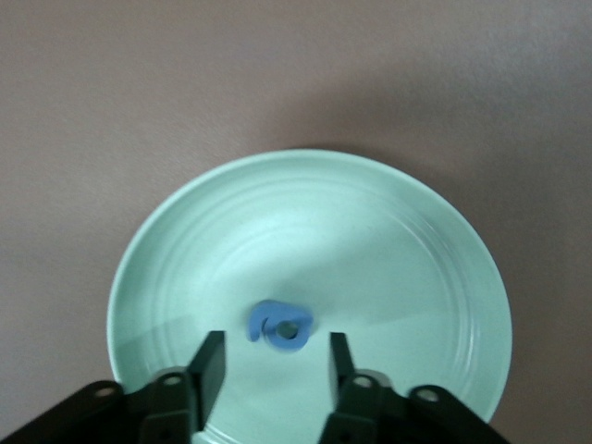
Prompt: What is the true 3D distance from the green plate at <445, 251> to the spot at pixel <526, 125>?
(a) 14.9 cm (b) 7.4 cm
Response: b

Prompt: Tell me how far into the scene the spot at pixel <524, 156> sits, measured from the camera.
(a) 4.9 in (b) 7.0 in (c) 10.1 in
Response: b

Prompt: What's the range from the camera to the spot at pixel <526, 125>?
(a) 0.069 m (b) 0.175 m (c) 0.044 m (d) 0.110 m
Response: b

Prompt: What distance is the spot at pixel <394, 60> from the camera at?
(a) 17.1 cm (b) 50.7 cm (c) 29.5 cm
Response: a

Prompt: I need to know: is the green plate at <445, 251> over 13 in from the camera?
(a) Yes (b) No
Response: b

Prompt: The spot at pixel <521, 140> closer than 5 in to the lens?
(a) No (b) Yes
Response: a

